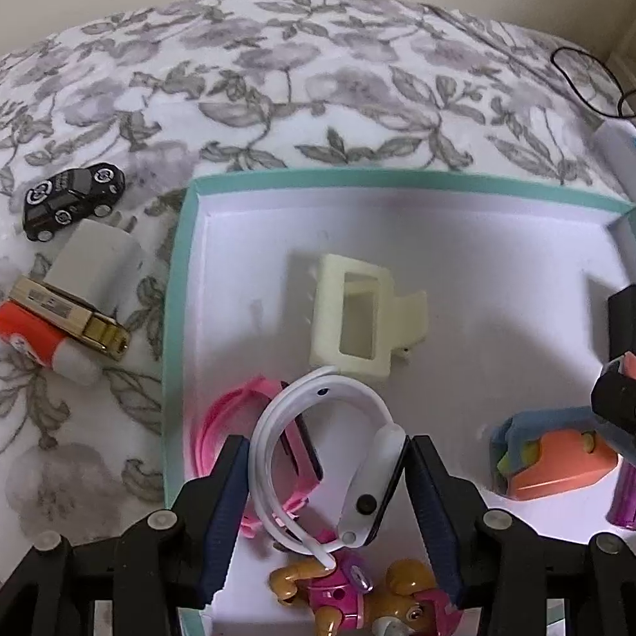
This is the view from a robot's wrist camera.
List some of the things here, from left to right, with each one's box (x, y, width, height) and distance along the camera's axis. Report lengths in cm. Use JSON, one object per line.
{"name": "gold nail clipper", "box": [10, 276, 120, 84], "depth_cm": 16.8}
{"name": "black toy car", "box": [23, 163, 102, 78], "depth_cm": 18.5}
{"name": "white power adapter", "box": [44, 219, 99, 96], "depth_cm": 16.8}
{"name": "pink wristwatch", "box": [191, 375, 132, 163], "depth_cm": 16.7}
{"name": "cream plastic part", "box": [310, 254, 118, 127], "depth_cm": 16.5}

